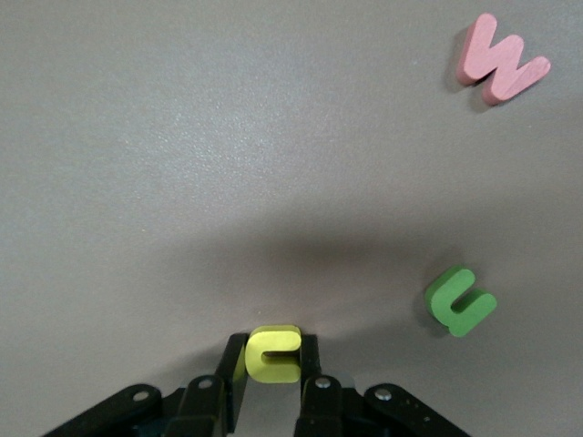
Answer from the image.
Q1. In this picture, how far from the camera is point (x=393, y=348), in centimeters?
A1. 15.7 cm.

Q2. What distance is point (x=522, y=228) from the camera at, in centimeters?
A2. 15.3 cm.

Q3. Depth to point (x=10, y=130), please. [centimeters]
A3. 14.7 cm.

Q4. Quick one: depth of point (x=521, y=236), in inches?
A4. 6.0 in.

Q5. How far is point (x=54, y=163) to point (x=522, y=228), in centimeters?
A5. 20.3 cm.

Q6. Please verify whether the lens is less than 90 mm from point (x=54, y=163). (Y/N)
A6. N.

